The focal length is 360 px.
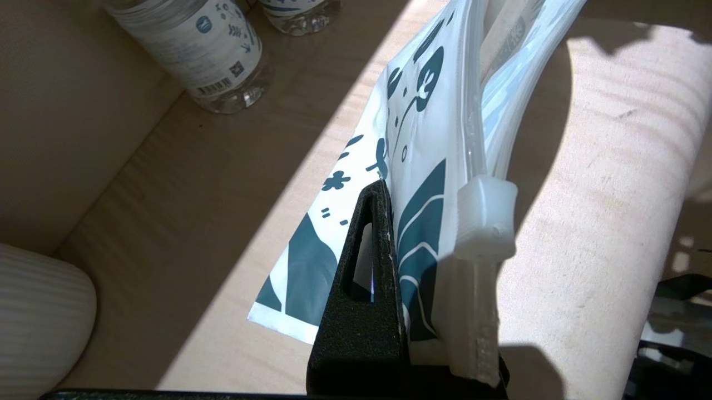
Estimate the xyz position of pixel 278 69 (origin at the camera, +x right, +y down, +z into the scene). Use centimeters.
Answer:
(-6.4, -11.1, 29.4)

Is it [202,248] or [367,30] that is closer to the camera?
[202,248]

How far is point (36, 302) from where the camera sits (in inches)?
8.07

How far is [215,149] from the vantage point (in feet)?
0.906

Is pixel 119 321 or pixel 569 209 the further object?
pixel 119 321

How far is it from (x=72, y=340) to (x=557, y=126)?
0.319m

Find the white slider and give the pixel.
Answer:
(484, 219)

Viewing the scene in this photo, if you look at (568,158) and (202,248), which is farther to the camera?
(202,248)

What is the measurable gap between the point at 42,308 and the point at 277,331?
13.8 centimetres

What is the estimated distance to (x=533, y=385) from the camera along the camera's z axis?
16.3 cm

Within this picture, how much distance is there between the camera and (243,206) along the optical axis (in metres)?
0.246

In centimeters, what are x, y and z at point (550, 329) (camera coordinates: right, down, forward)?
(9.1, 5.8, 16.9)

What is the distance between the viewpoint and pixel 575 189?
0.630 ft

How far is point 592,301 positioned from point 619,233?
3.8 cm

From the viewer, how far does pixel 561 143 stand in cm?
20.5

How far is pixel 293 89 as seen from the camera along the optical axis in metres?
0.280

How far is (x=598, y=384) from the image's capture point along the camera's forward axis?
15.9 centimetres

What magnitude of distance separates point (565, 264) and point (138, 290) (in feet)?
0.847
